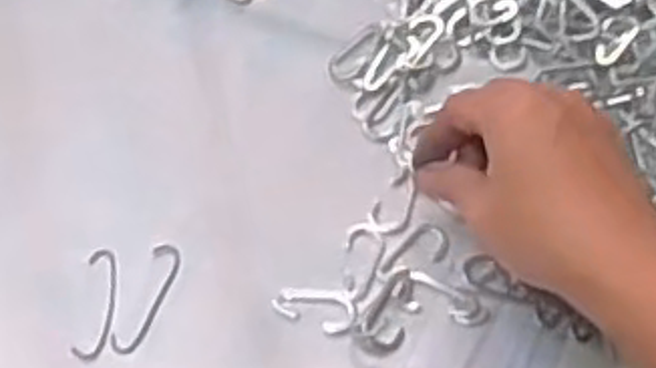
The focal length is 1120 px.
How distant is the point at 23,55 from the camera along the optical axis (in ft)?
1.833

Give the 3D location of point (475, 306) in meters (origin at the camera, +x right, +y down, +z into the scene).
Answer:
(0.064, 0.053, 0.496)

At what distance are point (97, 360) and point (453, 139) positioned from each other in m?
0.180

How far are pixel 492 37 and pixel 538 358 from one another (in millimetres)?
166

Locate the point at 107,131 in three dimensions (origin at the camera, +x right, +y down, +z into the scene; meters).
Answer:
(-0.106, -0.025, 0.535)

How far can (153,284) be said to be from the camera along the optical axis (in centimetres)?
49.8

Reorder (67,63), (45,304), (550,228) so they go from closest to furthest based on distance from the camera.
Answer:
(550,228) → (45,304) → (67,63)

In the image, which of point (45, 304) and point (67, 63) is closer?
point (45, 304)

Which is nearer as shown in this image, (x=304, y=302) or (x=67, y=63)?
(x=304, y=302)

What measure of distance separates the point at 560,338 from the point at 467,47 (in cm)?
15.5

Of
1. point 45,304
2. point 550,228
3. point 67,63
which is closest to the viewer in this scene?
point 550,228

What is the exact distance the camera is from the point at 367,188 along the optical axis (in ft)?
1.723

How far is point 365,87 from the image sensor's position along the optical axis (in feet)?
1.812

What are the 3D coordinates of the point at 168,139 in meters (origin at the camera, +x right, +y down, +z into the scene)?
(-0.077, -0.021, 0.533)

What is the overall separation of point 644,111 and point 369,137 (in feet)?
0.430

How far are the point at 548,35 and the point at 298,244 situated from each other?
16.6cm

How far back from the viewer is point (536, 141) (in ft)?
1.410

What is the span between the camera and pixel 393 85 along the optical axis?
553mm

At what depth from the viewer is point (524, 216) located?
426mm

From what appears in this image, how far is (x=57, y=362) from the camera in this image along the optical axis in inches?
18.83

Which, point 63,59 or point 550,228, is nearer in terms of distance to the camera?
point 550,228

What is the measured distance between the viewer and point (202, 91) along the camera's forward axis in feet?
1.797

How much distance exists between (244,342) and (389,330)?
63 millimetres
